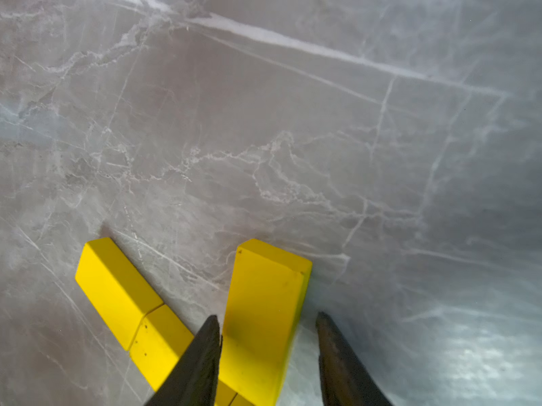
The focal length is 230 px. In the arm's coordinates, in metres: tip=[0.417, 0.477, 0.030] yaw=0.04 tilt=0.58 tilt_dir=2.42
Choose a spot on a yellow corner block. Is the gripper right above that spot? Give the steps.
Yellow corner block: at (124, 298)
Going straight down, the gripper lands at: (270, 328)
Offset right in the image: about -0.091 m
Offset up in the image: about -0.006 m, ignoring height (the point only appears above the landing spot because of the viewpoint)
Image right, in the arm's axes = (cos(yaw), sin(yaw)) = (cos(0.04), sin(0.04)) = (0.999, 0.040)
Image up, in the arm's axes = (-sin(yaw), cos(yaw)) = (-0.040, 0.999)
Move = offset right * image right + offset up * image up = -0.091 * (0.999, 0.040) + (-0.006) * (-0.040, 0.999) = (-0.091, -0.010) m
New position = tip + move = (0.417, 0.477) + (-0.091, -0.010) = (0.326, 0.467) m
Distance to move = sqrt((-0.091)^2 + (-0.010)^2) = 0.092 m
Lined up (within 0.02 m)? 0.092 >= 0.02, so no
